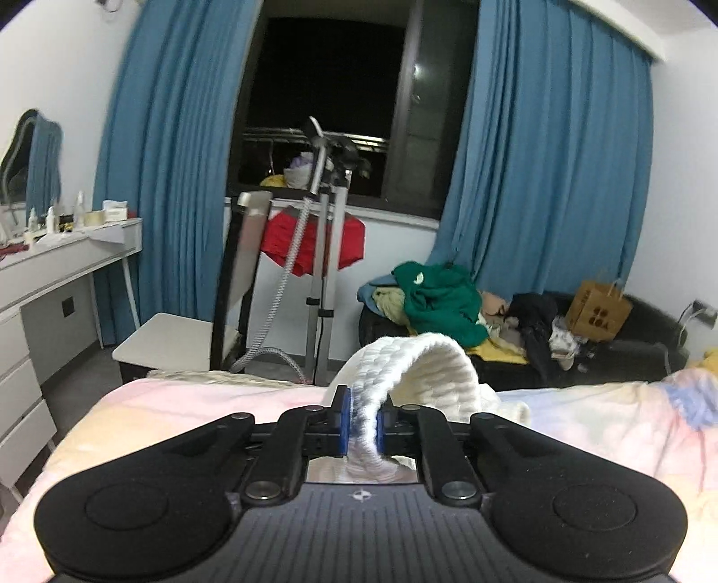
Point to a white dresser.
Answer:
(50, 278)

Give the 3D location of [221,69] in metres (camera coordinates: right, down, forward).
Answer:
(-0.743, -1.340, 1.356)

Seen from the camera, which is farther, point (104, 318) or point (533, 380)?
point (104, 318)

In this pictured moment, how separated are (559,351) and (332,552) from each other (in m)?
1.51

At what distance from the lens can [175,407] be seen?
40.9 centimetres

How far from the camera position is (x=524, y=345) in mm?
1286

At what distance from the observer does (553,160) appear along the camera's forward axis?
154.7 centimetres

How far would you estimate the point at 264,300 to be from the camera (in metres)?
1.83

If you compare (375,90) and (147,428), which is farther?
(375,90)

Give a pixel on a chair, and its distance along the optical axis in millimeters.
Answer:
(202,332), 1243 millimeters

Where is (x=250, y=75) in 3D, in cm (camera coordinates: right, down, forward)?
(-64.2, -144.3, 156.6)

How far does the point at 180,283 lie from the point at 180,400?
1.57 m

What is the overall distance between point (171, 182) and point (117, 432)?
65.47 inches

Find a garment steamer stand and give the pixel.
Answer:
(334, 254)

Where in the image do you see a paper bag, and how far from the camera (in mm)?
(597, 309), 1554 mm

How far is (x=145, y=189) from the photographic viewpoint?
5.062 ft

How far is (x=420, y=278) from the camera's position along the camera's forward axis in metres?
1.40

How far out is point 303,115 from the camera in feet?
5.64

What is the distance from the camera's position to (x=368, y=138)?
1.75 metres

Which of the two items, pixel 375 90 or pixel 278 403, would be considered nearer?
pixel 278 403

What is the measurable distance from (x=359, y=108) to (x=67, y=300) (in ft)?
6.70
